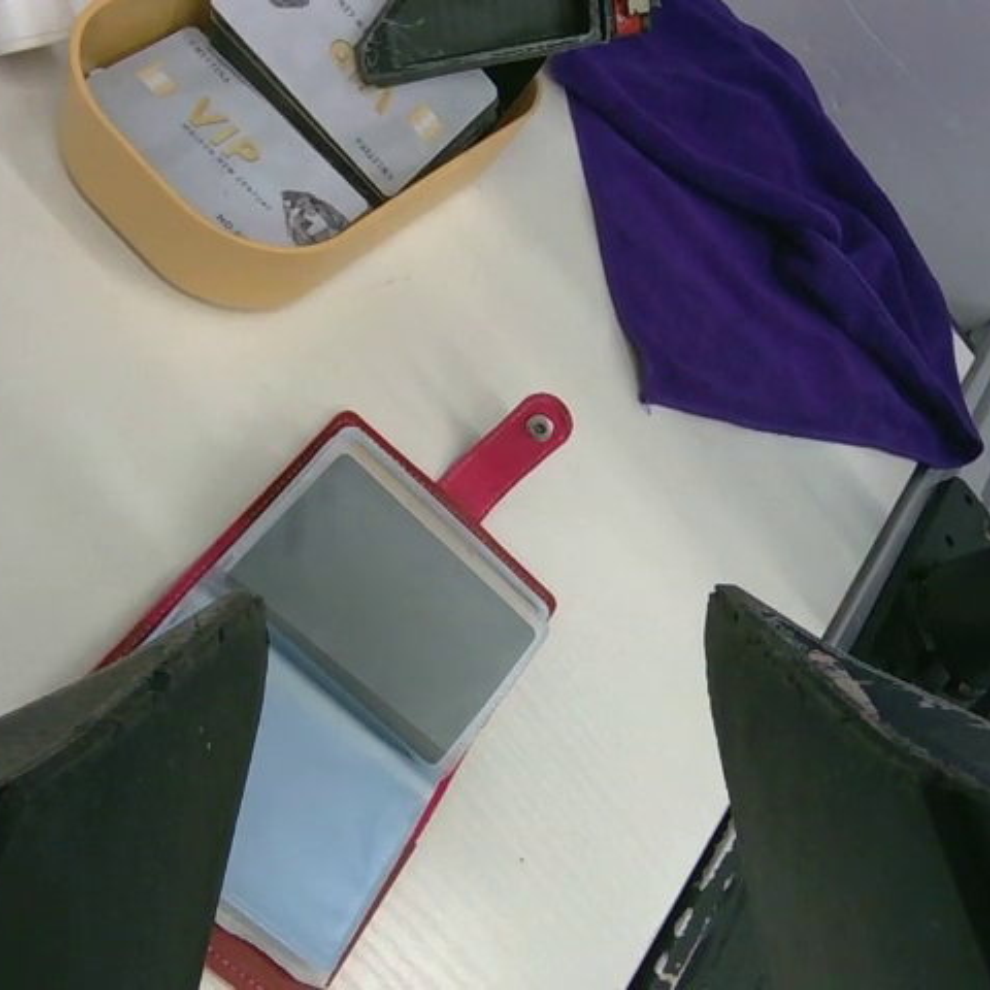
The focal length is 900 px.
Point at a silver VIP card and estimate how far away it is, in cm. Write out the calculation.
Position in the image: (199, 122)
Edge pixels: (135, 56), (316, 242)
Size in the image = √((316 - 135)² + (242 - 56)²) = 260 px
Real size ≈ 8.1 cm
Distance = focal length × real size / size in the image = 900 × 8.1 / 260 = 28.0 cm
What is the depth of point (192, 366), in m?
0.288
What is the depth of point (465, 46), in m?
0.292
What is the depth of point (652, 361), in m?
0.397
